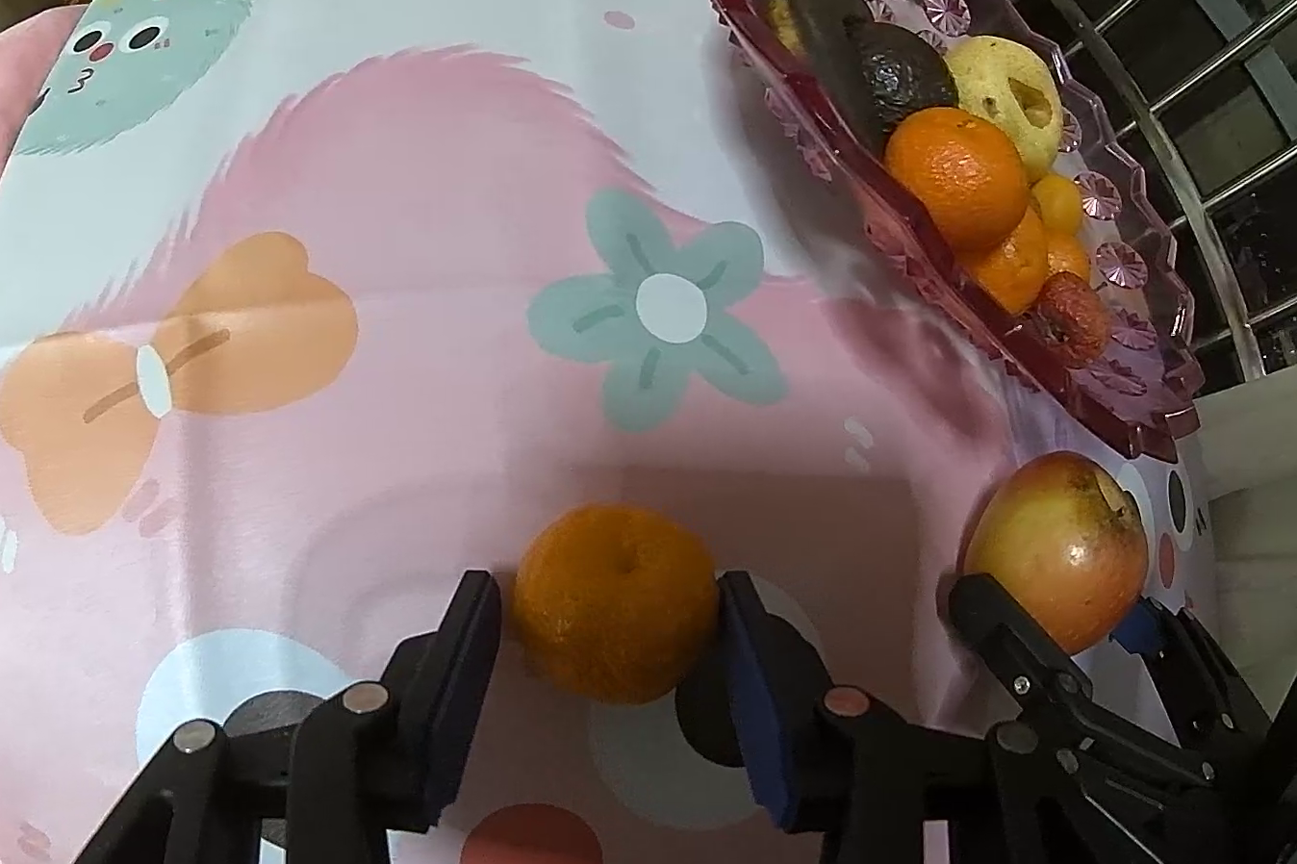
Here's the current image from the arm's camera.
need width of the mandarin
~0.039m

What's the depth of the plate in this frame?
~0.096m

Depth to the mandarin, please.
~0.101m

